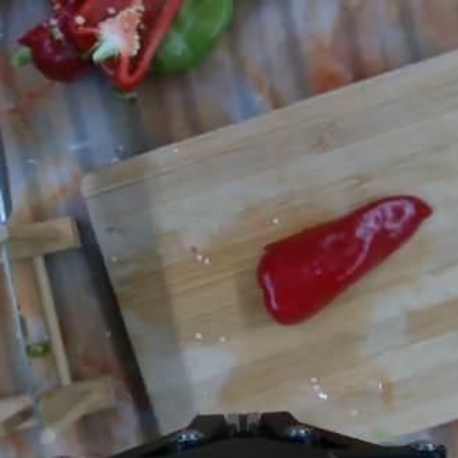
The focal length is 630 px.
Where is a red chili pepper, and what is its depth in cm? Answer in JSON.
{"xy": [314, 264], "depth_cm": 40.4}
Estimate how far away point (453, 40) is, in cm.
43.8
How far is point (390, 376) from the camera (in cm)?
42.4
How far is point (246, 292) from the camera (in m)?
0.426
